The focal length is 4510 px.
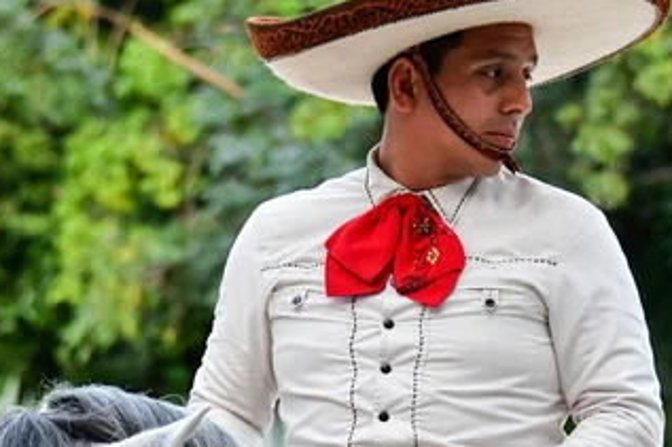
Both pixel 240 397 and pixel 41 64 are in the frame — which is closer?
pixel 240 397

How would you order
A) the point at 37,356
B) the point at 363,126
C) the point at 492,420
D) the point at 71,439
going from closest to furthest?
the point at 71,439, the point at 492,420, the point at 363,126, the point at 37,356

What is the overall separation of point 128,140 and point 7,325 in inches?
66.6

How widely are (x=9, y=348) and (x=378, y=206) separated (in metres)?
18.1

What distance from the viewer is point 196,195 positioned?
2304 cm

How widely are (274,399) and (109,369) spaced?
17.3 m

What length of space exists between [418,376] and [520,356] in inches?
5.5

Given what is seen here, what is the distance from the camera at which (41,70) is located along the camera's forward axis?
23.4m

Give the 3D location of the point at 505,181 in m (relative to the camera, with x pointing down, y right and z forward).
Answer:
(-0.06, 0.24, 6.30)

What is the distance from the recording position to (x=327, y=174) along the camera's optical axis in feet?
67.6

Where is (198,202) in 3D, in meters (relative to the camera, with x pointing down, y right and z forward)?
(-0.11, -0.72, 23.45)

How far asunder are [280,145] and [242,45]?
94cm

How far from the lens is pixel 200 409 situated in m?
4.67

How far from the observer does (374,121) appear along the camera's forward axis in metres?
20.3

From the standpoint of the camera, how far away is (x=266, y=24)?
21.4 ft

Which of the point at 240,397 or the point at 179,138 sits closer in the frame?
the point at 240,397

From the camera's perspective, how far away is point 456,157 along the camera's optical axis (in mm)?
6224

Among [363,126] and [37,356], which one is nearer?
[363,126]

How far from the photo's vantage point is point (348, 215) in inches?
252

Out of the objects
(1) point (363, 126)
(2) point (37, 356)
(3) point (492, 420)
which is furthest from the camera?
(2) point (37, 356)

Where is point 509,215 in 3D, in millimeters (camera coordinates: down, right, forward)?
(-12, 239, 6201)

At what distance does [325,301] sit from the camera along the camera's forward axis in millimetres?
6217

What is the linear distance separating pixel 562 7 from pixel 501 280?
457mm
